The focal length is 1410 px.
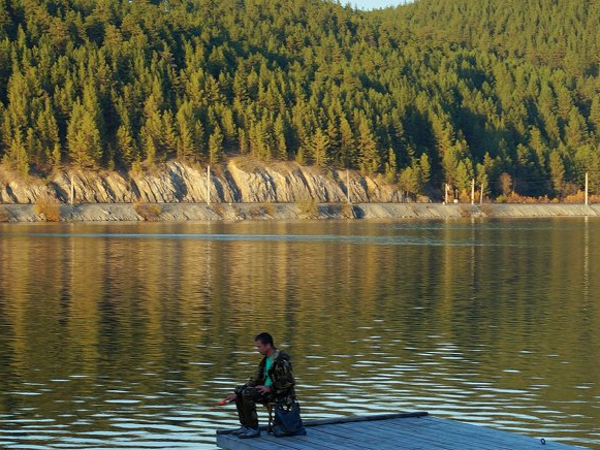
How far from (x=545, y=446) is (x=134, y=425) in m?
9.03

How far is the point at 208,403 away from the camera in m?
31.4

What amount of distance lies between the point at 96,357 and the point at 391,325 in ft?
40.0

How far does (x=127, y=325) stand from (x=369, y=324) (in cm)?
817

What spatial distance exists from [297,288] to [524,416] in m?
34.6

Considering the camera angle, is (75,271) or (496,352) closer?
(496,352)

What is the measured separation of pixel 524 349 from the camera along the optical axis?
41002 millimetres

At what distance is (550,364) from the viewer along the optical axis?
37.6 m

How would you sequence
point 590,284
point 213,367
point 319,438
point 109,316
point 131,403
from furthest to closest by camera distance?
point 590,284 → point 109,316 → point 213,367 → point 131,403 → point 319,438

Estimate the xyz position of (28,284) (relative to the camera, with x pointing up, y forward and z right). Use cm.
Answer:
(-274, 6516, -1254)

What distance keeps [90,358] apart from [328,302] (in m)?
18.4

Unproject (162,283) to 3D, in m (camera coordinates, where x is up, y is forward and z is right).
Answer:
(-2.77, 66.92, -6.52)

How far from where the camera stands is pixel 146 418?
29396 millimetres

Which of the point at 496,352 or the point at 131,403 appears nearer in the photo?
the point at 131,403

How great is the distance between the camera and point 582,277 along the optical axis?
70.5 meters

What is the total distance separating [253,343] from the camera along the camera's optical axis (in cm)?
4262

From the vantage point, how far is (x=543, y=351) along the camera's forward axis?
4046cm

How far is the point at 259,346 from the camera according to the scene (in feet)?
81.6

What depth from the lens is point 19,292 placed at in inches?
2383

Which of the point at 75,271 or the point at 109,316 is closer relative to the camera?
the point at 109,316

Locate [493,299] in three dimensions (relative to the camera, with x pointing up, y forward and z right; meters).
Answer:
(-3.07, 57.52, 7.92)

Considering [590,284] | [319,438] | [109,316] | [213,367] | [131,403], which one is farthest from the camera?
[590,284]

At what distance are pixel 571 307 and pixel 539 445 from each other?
31.2 meters
